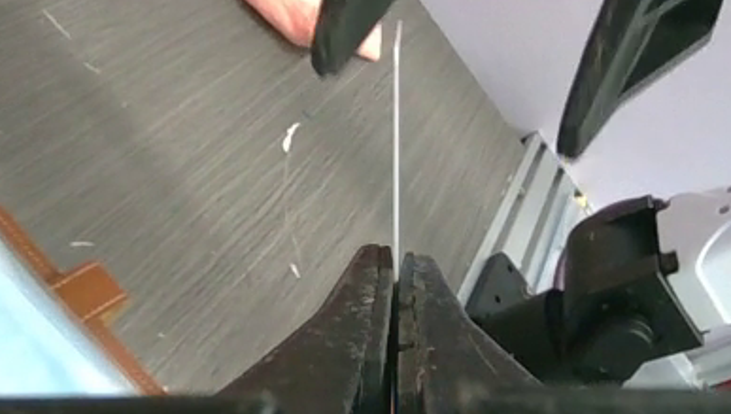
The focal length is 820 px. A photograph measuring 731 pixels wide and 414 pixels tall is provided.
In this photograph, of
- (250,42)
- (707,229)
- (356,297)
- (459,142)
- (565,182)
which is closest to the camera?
(356,297)

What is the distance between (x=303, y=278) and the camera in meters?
0.444

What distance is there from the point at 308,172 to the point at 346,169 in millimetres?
37

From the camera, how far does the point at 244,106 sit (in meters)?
0.472

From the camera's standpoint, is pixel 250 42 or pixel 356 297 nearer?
pixel 356 297

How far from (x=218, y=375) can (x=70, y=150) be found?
120 mm

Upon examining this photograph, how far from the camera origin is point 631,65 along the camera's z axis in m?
0.215

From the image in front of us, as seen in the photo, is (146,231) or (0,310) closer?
(0,310)

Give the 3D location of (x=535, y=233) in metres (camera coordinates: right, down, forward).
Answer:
(0.143, 0.022, 0.681)

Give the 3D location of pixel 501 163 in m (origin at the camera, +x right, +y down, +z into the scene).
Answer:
(0.117, -0.038, 0.697)

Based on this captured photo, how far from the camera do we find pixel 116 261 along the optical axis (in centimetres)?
36.0

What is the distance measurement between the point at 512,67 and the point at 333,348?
68.6 cm

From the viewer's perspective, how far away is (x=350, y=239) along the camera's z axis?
0.490 m

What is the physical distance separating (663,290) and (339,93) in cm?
24.9

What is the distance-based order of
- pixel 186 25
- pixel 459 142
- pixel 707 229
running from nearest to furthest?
pixel 707 229
pixel 186 25
pixel 459 142

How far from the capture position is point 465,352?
96 millimetres

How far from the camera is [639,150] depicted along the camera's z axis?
0.753 m

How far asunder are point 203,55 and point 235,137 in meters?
0.051

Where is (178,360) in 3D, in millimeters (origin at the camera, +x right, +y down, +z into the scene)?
(-81, 66, 362)

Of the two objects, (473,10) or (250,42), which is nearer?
(250,42)

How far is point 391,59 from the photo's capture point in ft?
2.065

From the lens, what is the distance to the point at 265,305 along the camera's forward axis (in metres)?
0.415

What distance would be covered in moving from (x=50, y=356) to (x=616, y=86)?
0.212 metres
